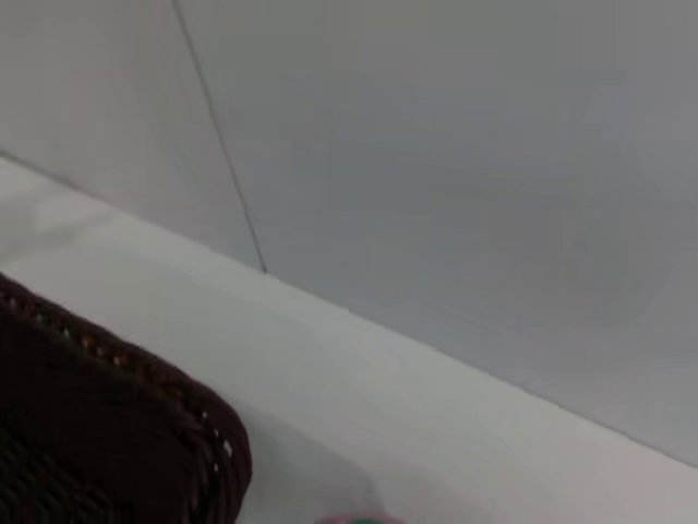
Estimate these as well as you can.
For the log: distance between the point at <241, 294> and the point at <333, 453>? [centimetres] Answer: 14.3 cm.
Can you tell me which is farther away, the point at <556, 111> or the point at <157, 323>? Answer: The point at <157, 323>.
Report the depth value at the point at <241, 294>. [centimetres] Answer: 43.7 cm.
